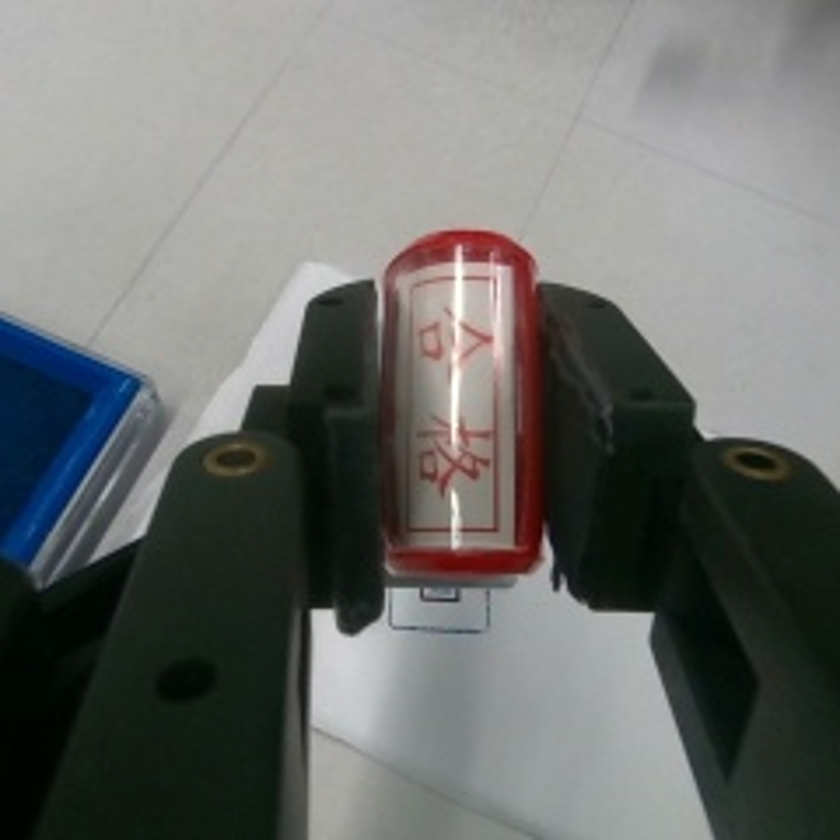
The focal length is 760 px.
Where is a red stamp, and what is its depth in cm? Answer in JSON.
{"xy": [460, 421], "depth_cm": 10.1}
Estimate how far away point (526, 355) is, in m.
0.104
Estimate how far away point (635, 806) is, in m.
0.167
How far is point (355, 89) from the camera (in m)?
0.241
